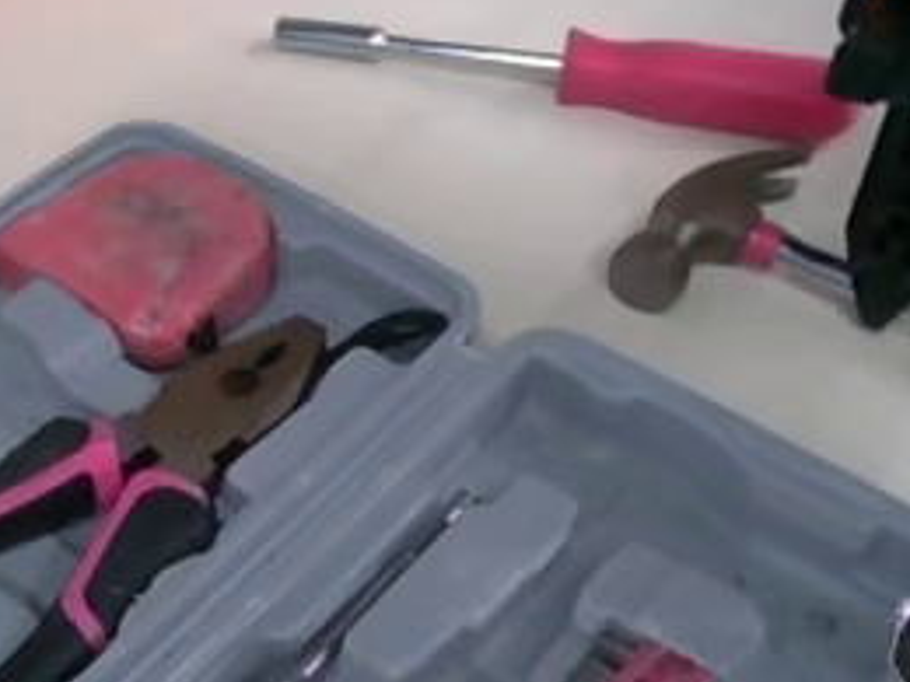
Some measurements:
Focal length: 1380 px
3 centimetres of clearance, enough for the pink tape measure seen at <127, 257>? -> No
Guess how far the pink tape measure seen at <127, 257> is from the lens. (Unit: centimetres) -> Roughly 33.5 centimetres from the viewpoint.
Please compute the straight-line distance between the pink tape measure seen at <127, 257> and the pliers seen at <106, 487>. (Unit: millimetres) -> Looks like 68 millimetres.
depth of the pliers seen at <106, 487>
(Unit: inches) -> Somewhere near 11.7 inches.
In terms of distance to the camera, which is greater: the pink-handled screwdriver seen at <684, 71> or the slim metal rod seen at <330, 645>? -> The pink-handled screwdriver, by depth.
